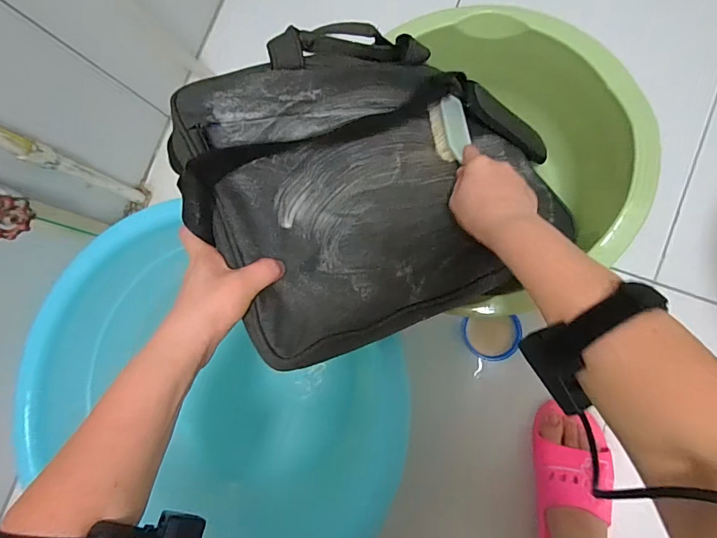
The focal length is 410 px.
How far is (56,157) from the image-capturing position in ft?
1.747

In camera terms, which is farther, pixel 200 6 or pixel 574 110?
pixel 200 6

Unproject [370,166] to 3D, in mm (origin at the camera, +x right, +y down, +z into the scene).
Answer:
(14, -113, 450)

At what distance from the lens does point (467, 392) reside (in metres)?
0.608

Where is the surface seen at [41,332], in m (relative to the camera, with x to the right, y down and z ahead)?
(-0.369, 0.074, 0.500)

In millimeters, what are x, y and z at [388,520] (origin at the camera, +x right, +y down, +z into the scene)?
(43, 355, 592)

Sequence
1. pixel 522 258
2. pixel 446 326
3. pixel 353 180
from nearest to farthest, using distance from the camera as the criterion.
pixel 522 258
pixel 353 180
pixel 446 326

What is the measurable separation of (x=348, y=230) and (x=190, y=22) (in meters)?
0.493

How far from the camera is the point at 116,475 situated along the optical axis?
0.267 meters

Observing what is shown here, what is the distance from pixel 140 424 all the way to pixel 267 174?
0.773 ft

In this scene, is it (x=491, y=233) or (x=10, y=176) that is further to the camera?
(x=10, y=176)

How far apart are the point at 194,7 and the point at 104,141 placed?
0.828 ft

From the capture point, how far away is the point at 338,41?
1.504 ft

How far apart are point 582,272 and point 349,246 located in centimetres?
20.2

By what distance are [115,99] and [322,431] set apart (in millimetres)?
568

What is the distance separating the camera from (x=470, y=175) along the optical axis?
39.0 centimetres

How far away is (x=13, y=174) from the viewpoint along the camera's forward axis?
0.520 metres

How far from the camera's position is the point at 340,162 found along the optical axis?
0.436 meters

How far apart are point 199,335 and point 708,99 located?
71.0 centimetres

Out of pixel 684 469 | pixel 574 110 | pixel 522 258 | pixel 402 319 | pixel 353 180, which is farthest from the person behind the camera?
pixel 574 110

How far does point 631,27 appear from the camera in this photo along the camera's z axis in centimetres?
62.7

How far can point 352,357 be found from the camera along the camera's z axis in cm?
63.7

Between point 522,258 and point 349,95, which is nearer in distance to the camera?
point 522,258
